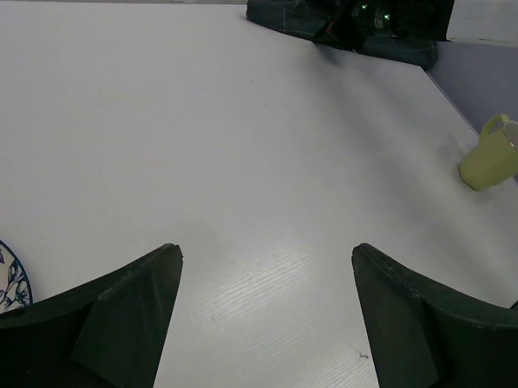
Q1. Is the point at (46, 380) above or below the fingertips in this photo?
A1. Below

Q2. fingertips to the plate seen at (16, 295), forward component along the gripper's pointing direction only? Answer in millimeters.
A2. 45 millimeters

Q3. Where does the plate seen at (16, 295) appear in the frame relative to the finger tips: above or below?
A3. Below

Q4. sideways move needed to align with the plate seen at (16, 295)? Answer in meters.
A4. Left: 0.224 meters

